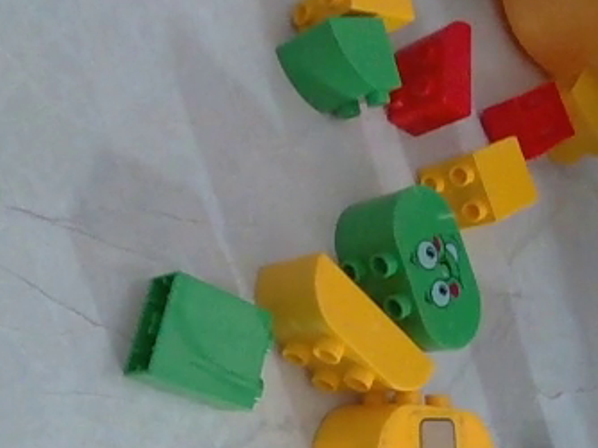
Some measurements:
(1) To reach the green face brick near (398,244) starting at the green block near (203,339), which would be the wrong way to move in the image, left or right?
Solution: left
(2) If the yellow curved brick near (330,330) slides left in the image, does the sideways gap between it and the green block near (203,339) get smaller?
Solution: yes
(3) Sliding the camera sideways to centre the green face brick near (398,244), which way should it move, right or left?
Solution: right
